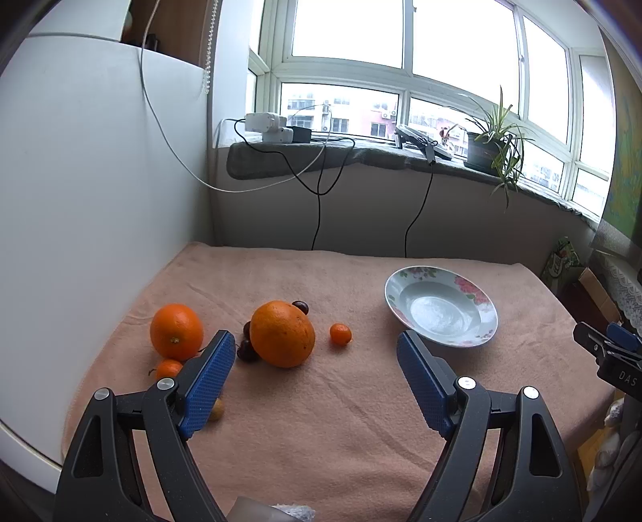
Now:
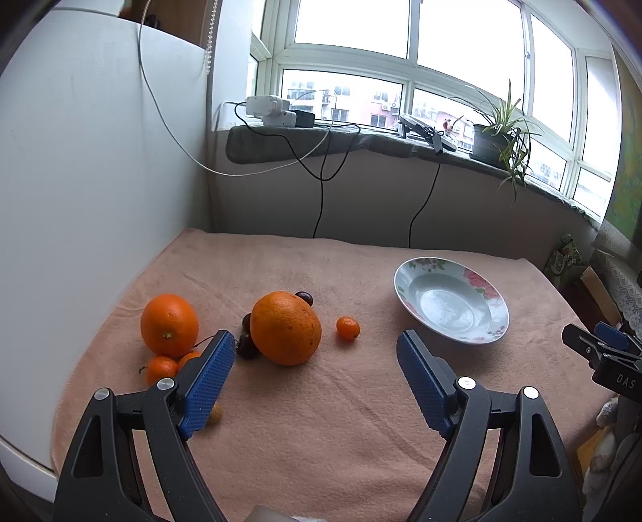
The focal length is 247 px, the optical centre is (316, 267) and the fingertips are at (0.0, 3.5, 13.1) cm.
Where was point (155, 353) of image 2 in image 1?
[163, 357]
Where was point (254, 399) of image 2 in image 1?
[254, 398]
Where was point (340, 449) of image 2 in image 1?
[331, 443]
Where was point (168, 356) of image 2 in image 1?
[175, 359]
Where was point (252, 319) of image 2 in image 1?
[251, 326]
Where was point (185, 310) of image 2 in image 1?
[190, 318]
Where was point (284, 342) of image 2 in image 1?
[279, 346]
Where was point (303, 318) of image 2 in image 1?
[297, 324]
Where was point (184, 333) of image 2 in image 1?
[190, 339]
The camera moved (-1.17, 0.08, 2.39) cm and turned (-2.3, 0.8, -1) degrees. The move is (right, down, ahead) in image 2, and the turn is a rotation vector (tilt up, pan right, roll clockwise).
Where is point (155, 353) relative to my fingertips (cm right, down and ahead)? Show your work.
In image 1: (163, 357)
Lens distortion: too large to triangulate
Depth: about 19.3 cm
Right of the camera: about -15.7 cm
Down from the camera: about 8.4 cm
From the fingertips = (right, down, depth) - fingertips = (-15.7, 8.4, 19.3) - (0.0, 3.5, 13.1) = (-15.7, 4.9, 6.2) cm
Between the fingers? no
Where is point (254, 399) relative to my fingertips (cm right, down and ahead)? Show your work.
In image 1: (254, 398)
Lens distortion: noticeable, but triangulation still works here
Corrected for the turn = (254, 398) rotated by (2.3, -0.8, 1) degrees = (249, 385)
Disparity in y = 385 - 399 = -14 px
Pixels from centre = 385 - 267 = 118 px
Depth = (focal length * move down - pixels from centre * move ahead) / disparity = (247 * 0.08 - 118 * 2.39) / (-14) = (19.76 - 282.02) / (-14) = -262.26 / (-14) = 18.7 cm
Right of the camera: about -5.3 cm
Down from the camera: about 11.4 cm
From the fingertips = (right, down, depth) - fingertips = (-5.3, 11.4, 18.7) - (0.0, 3.5, 13.1) = (-5.3, 7.9, 5.6) cm
Between the fingers? no
